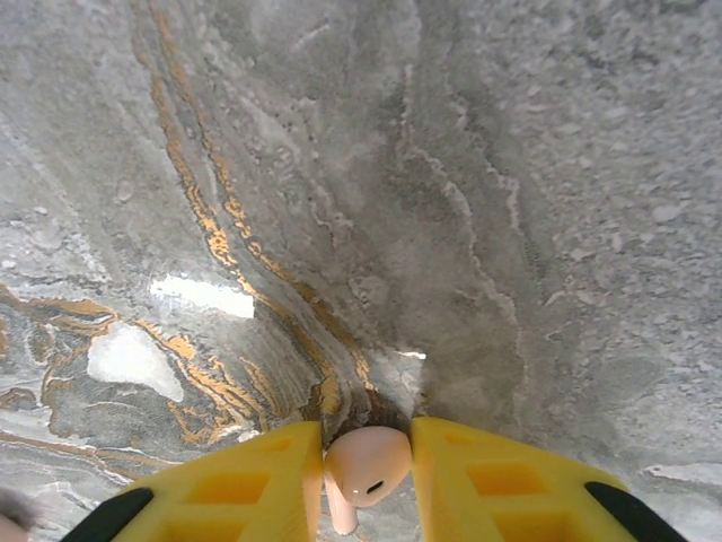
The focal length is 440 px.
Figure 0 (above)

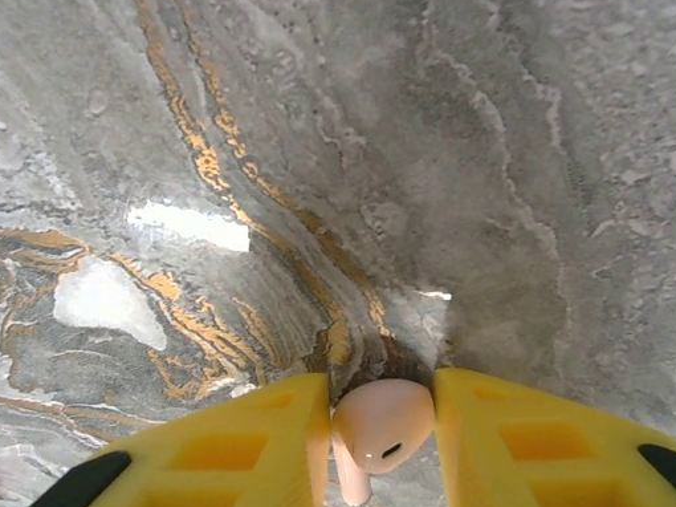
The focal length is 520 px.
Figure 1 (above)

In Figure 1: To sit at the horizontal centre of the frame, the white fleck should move right.
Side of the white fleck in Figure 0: left.
